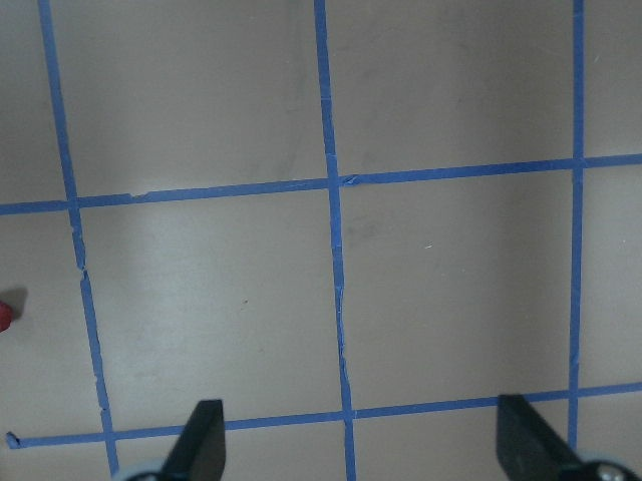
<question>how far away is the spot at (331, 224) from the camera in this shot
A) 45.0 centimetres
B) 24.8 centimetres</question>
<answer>A)</answer>
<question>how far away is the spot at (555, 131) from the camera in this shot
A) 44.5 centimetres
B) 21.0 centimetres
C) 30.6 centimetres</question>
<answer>A)</answer>
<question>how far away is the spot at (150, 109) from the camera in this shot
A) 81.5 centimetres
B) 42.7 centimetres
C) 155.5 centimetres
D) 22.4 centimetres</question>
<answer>B)</answer>
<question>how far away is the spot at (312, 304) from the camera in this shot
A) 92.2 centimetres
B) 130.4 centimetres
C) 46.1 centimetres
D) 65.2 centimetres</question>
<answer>C)</answer>
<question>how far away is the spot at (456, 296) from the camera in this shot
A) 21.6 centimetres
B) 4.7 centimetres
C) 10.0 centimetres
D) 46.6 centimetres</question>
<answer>D)</answer>
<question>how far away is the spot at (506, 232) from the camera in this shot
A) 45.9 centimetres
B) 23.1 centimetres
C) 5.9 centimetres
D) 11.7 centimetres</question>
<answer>A)</answer>
